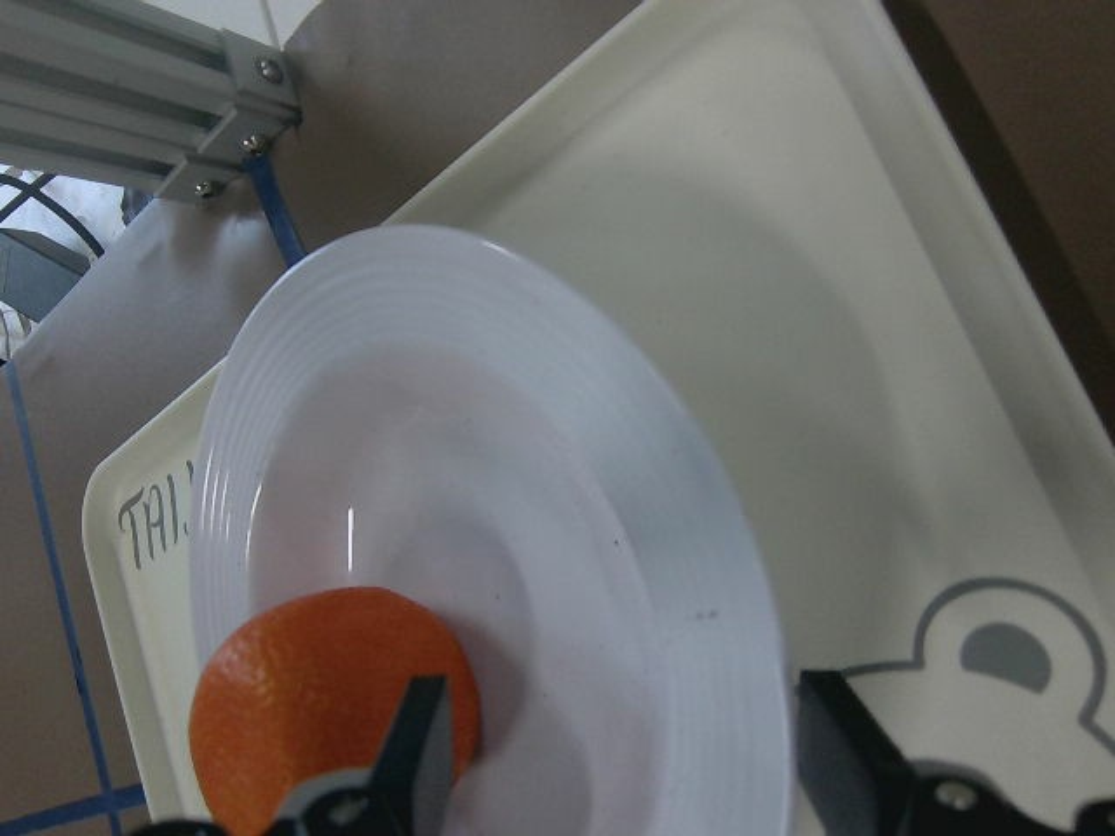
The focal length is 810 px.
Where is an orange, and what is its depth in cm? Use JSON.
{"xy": [300, 692], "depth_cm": 19.7}
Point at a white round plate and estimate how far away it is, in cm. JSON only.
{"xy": [436, 427], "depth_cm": 23.8}
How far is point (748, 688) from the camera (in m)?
0.17
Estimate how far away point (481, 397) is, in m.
0.22
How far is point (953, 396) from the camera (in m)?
0.17
